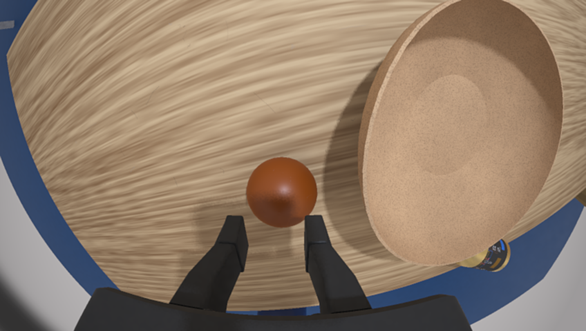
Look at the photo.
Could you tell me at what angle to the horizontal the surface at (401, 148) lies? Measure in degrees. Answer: 25
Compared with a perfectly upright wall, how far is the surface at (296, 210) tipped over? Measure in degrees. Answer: 65
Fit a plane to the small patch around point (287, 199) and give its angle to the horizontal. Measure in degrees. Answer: 24
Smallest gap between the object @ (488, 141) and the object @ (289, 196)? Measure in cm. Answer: 3.5
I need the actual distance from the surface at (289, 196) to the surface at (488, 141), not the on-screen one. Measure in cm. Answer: 21.7
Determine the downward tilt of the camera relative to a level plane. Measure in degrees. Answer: 64
